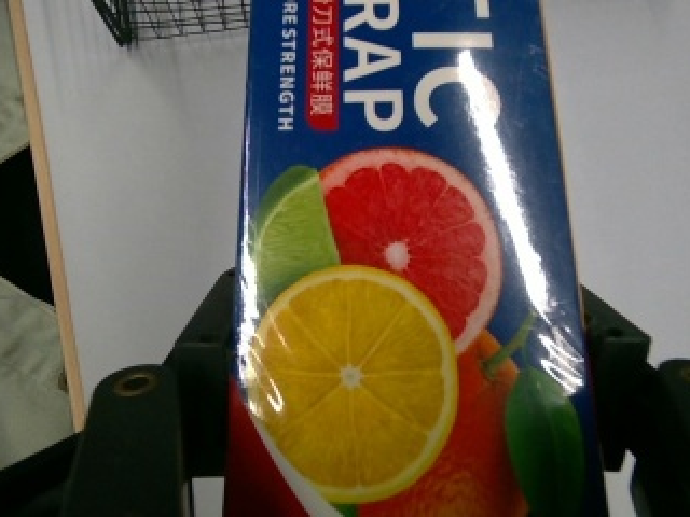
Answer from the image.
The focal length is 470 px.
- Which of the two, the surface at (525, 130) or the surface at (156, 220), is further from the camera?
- the surface at (156, 220)
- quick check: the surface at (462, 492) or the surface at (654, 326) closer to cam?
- the surface at (462, 492)
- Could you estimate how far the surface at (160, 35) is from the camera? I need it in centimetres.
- around 28.1 centimetres
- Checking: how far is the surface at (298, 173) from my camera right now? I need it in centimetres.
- around 7.8 centimetres
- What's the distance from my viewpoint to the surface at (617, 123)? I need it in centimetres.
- around 29.8 centimetres
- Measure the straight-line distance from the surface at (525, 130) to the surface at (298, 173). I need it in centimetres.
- around 3.9 centimetres
